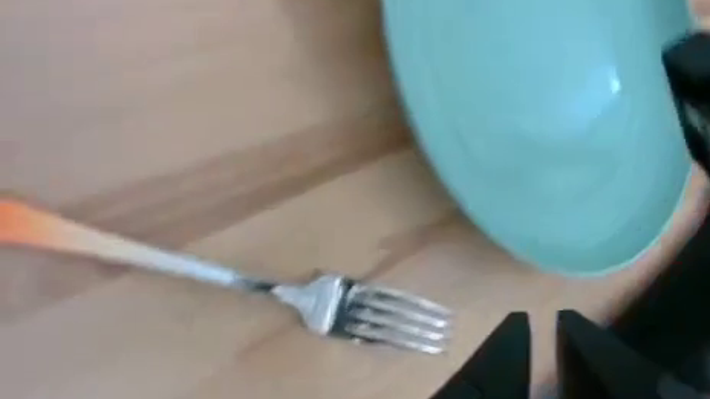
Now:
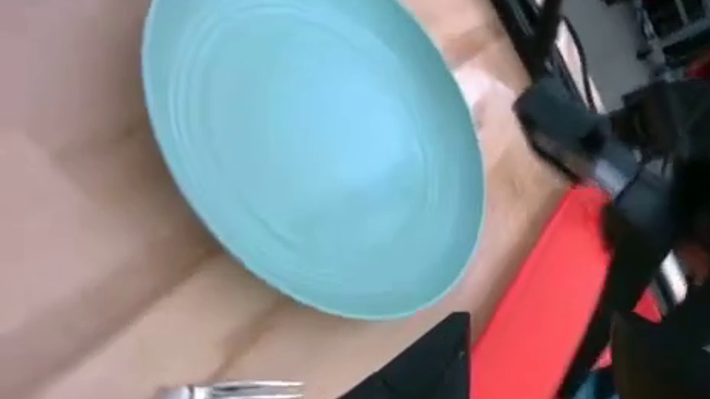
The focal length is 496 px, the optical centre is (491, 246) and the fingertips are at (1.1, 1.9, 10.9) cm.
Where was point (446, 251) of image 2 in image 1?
[628, 223]
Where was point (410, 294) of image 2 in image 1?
[582, 255]
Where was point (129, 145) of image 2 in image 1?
[352, 4]
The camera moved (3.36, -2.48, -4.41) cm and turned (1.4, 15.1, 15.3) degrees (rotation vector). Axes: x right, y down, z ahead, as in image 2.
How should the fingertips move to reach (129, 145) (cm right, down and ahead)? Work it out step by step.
Match in image 1: (352, 4)
Lens distortion: small
With the camera's turn undone = (352, 4) rotated by (-1.4, -15.1, -15.3) degrees = (131, 56)
Shift in y = 56 - 145 = -89 px
Pixels from centre = 56 - 246 = -190 px
Depth = (focal length · move down - pixels from centre · move ahead) / shift = (496 · (-2.48) - (-190) · (-4.41)) / (-89) = (-1230.08 - 837.9) / (-89) = -2067.98 / (-89) = 23.2 cm
Right of the camera ≈ -17.2 cm
Down from the camera ≈ -4.8 cm
From the fingertips = (right, down, depth) - fingertips = (-17.2, -4.8, 23.2) - (1.1, 1.9, 10.9) = (-18.3, -6.7, 12.3) cm
Would the fingertips close on that exact spot? no
